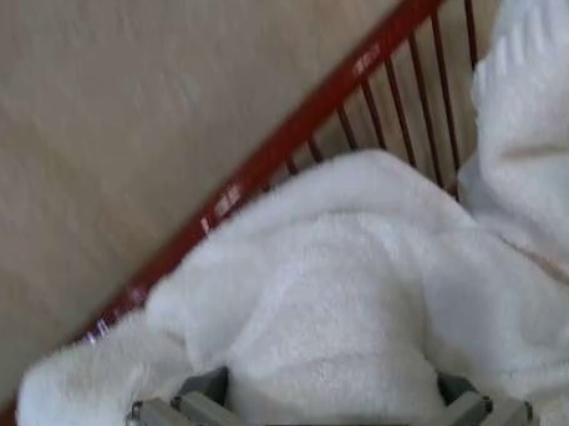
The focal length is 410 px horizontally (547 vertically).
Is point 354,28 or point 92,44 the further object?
point 354,28

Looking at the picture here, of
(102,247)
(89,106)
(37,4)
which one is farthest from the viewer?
(102,247)

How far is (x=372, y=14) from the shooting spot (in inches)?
9.47

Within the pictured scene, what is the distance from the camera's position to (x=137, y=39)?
0.642 feet

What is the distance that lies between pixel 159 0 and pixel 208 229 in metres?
0.087

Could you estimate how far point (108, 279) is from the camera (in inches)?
9.87

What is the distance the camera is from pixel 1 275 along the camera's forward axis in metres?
0.222

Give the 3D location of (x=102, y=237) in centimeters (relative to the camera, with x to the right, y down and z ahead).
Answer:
(-10.4, 1.1, 23.5)

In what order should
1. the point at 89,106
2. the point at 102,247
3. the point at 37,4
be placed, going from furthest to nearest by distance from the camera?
1. the point at 102,247
2. the point at 89,106
3. the point at 37,4

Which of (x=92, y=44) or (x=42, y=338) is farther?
(x=42, y=338)

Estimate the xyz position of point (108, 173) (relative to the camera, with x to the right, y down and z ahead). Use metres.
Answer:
(-0.093, -0.015, 0.220)

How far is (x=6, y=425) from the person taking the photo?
0.232 m

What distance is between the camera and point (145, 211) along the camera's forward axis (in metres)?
0.239

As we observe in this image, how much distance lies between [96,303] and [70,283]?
2.0 cm

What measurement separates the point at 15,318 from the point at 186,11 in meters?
0.165

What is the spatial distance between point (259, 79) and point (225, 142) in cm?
3.4

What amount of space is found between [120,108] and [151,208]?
49 mm

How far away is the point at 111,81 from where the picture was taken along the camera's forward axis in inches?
7.85

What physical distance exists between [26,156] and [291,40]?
0.141 metres

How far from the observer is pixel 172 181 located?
23.7 cm

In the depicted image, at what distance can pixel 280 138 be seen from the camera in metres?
0.214

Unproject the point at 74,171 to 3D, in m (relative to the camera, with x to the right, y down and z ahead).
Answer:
(-0.108, -0.016, 0.212)

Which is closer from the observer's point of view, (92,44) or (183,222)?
(92,44)
